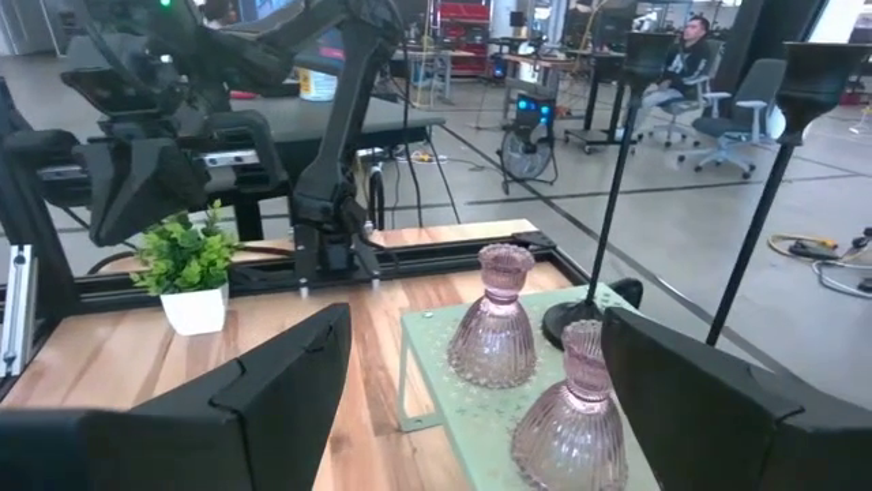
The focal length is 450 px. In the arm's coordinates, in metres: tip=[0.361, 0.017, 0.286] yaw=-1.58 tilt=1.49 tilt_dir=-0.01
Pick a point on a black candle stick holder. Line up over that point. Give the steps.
Black candle stick holder: pixel (649, 45)
Where the gripper would land: below the picture
Error right in the picture ≈ 0.118 m
Error up in the picture ≈ 0.210 m
Picture right, in the arm's axes = (cos(yaw), sin(yaw)) = (cos(-1.58), sin(-1.58)) = (-0.009, -1.000)
Picture up, in the arm's axes = (-sin(yaw), cos(yaw)) = (1.000, -0.009)
Move = error right × picture right + error up × picture up = 0.118 × (-0.009, -1.000) + 0.210 × (1.000, -0.009) = (0.209, -0.120) m
Target = tip + move = (0.361, 0.017) + (0.209, -0.120) = (0.570, -0.103) m
Distance to move = √(0.209² + (-0.120)²) = 0.241 m
Already lined up (within 0.02 m)? 0.241 ≥ 0.02, so no
